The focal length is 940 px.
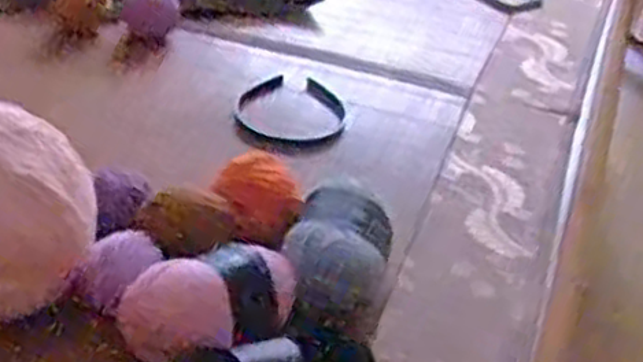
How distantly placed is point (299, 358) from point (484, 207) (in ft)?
0.99

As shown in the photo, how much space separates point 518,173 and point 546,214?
69 mm

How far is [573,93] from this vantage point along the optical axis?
1072mm

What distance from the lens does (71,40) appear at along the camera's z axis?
106.5cm

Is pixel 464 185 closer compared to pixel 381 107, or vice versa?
pixel 464 185

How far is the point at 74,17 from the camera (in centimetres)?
109.0

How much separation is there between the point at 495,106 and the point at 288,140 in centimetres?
23.7

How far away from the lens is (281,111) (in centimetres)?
98.4

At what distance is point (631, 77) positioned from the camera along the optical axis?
6.007ft

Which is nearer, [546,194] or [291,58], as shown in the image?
[546,194]

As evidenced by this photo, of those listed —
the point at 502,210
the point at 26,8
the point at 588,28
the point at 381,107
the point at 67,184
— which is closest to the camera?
the point at 67,184

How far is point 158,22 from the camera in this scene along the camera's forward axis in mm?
1093

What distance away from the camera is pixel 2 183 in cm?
61.9

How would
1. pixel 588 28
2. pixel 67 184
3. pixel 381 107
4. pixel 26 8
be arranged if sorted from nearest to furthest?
pixel 67 184 → pixel 381 107 → pixel 26 8 → pixel 588 28

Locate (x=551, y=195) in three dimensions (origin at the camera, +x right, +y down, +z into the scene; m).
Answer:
(0.215, 0.014, 0.890)

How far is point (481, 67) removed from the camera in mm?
1117

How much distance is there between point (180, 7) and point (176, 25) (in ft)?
0.10

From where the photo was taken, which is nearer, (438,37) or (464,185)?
(464,185)

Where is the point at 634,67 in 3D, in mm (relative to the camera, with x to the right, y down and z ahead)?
(597, -216, 1838)

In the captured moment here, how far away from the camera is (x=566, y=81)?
1.10 metres

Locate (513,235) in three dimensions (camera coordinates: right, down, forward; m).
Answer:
(0.166, 0.047, 0.822)

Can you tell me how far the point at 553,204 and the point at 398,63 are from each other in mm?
296

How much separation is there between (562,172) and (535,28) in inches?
13.98
